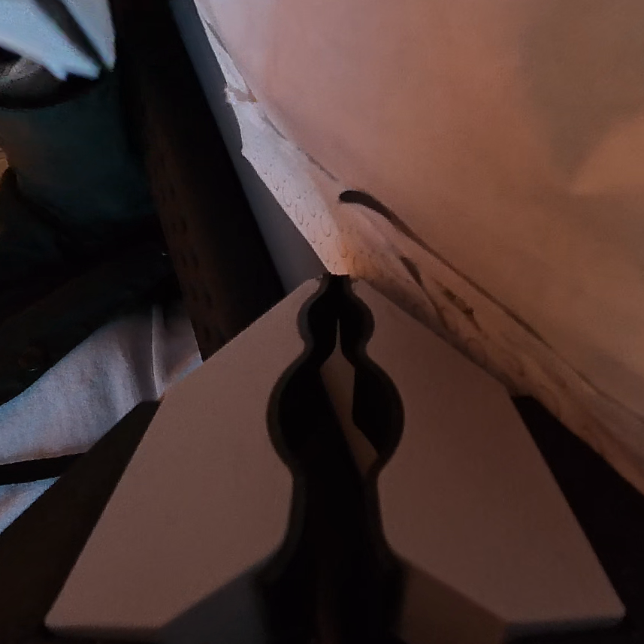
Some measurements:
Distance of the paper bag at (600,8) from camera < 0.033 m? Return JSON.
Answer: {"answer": false}
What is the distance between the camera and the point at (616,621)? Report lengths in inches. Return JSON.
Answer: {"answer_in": 2.5}
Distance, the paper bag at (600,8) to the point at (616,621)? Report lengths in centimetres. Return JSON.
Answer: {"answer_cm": 6.8}
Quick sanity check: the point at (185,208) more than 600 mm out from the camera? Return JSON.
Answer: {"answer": false}
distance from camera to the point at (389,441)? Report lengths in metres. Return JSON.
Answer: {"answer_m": 0.099}
